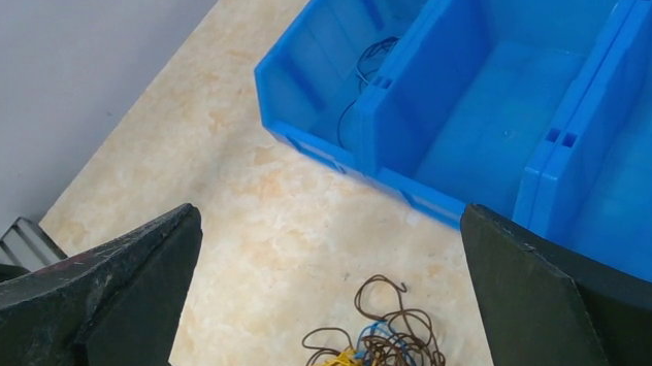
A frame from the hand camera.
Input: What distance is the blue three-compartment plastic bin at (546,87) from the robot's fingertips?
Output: 368 mm
